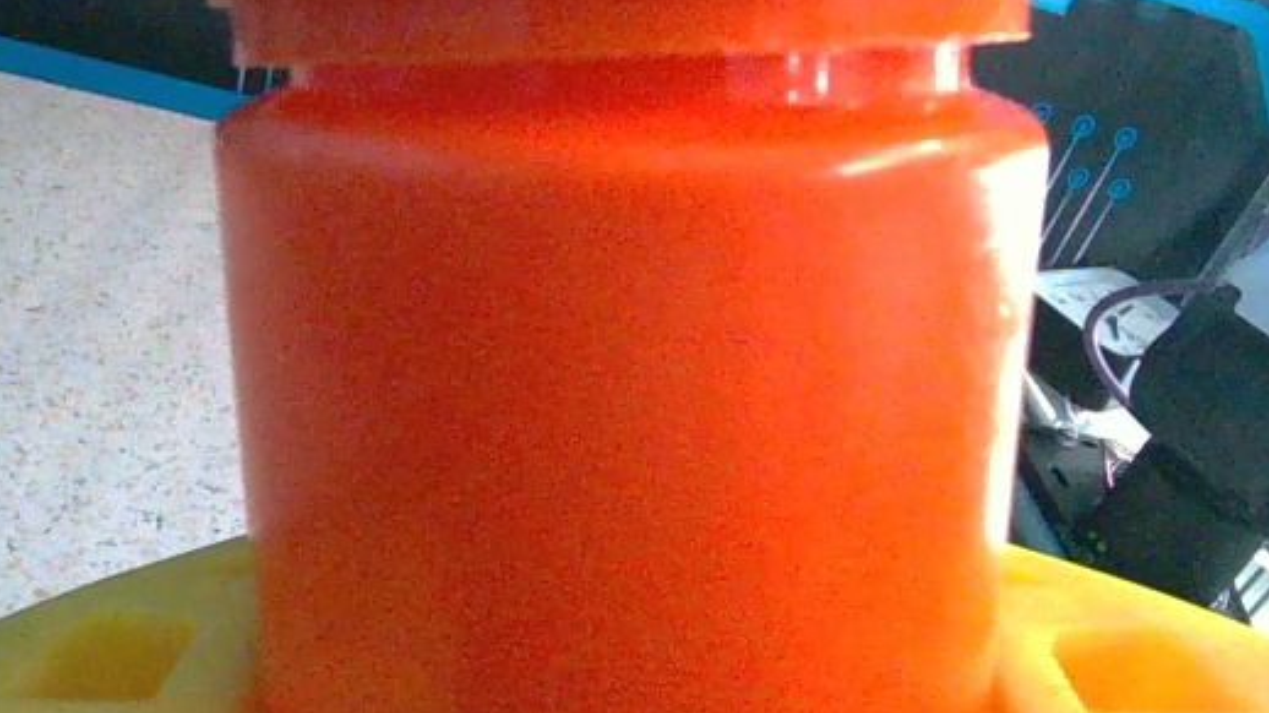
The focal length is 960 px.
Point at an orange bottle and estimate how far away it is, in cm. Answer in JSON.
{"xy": [633, 204], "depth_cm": 4.7}
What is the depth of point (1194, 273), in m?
0.771
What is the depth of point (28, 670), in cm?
6.2
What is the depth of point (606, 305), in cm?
4.8
